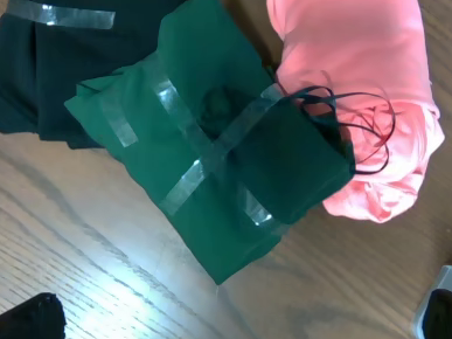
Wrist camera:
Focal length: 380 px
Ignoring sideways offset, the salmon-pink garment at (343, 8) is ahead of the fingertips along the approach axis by 9 inches.
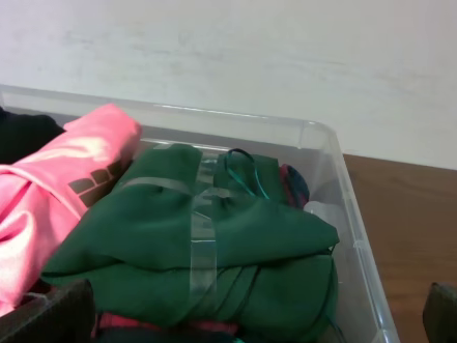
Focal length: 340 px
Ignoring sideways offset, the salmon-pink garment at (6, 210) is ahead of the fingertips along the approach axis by 3 inches.
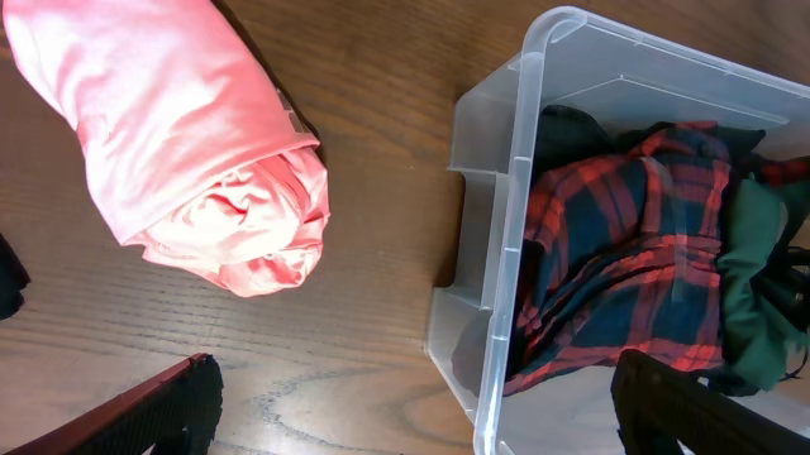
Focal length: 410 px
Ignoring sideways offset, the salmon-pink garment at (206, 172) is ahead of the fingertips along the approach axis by 7 inches.
